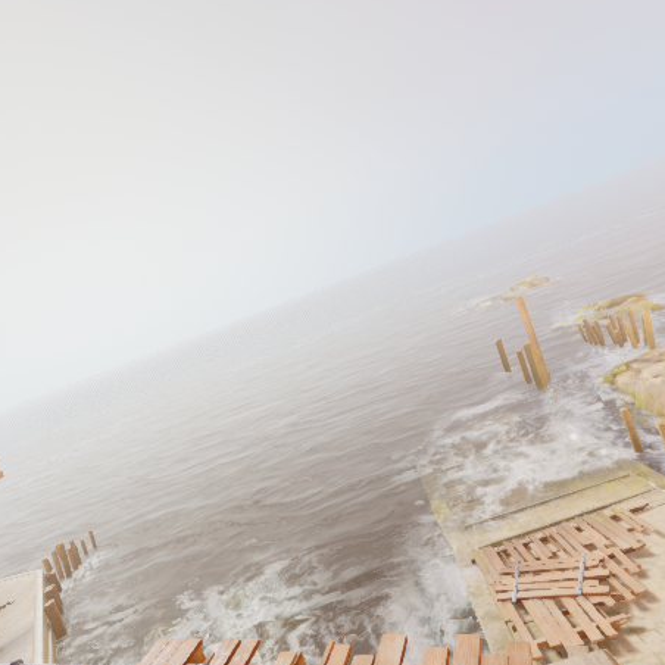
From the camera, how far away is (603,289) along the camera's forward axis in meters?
49.6

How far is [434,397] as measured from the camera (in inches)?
1388

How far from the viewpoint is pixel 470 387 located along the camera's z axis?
34697mm

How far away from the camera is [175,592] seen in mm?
21554

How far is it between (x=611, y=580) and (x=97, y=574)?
25691 millimetres

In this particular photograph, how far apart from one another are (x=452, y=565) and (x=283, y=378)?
52.7m

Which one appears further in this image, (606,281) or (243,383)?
(243,383)

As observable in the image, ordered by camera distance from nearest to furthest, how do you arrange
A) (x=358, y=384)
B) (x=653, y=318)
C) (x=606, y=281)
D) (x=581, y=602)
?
(x=581, y=602) → (x=653, y=318) → (x=358, y=384) → (x=606, y=281)

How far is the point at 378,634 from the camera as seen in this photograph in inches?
582

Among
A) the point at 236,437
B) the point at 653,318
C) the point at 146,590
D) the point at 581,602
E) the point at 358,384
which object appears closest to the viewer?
the point at 581,602

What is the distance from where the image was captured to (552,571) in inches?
504

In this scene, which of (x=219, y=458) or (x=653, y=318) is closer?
(x=653, y=318)

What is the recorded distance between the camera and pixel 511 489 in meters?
18.6

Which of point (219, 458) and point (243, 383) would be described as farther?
point (243, 383)

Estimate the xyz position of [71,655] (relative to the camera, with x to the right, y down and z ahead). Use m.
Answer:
(-10.94, 13.46, 19.49)

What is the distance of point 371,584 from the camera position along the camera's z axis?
17.3 meters

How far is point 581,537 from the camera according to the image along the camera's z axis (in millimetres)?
13961

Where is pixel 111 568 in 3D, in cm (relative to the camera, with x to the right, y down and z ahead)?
(-1258, 1335, 2636)

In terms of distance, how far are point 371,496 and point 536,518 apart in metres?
9.34

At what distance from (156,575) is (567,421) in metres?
21.9

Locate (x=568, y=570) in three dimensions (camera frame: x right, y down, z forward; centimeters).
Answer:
(589, 599, 1263)

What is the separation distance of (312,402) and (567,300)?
2831cm

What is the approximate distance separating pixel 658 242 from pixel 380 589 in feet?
218
